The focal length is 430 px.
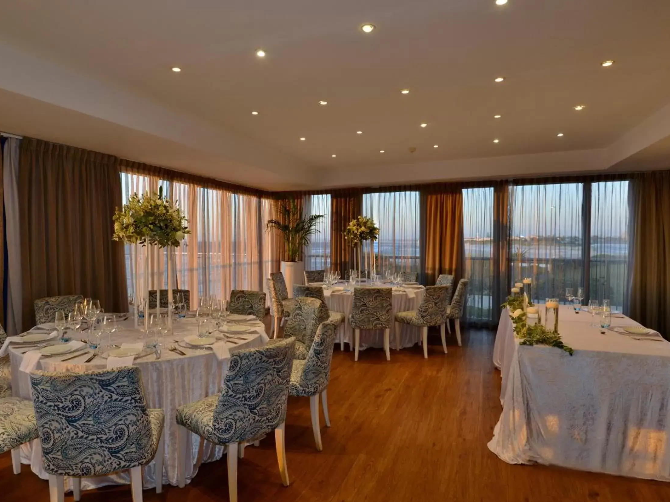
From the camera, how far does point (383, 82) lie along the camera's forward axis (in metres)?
4.15

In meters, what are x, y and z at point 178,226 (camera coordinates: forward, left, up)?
(3.40, 1.25, 0.20)

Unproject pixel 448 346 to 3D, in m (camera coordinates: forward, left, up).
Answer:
(6.80, -1.76, -1.49)

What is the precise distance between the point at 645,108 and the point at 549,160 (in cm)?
237

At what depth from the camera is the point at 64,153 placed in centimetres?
506

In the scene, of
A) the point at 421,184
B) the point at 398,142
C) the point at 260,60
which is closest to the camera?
the point at 260,60

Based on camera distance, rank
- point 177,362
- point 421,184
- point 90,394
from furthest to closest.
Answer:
point 421,184 > point 177,362 > point 90,394

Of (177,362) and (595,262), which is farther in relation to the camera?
(595,262)

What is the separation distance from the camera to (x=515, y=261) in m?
8.13

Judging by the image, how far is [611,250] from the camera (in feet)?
25.2

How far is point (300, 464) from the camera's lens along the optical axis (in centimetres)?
313

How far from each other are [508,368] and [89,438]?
3593 mm

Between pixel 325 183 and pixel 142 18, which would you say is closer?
pixel 142 18

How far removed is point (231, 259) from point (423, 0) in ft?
21.4

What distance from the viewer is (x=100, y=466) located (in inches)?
83.4

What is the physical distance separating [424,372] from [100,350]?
382cm

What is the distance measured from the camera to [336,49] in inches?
135

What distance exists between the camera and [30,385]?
8.96ft

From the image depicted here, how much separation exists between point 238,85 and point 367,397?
3402 mm

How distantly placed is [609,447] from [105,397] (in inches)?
127

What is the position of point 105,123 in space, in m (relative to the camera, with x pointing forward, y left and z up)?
(4.20, 2.27, 1.26)

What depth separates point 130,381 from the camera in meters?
2.08

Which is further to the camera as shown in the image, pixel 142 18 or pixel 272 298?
pixel 272 298
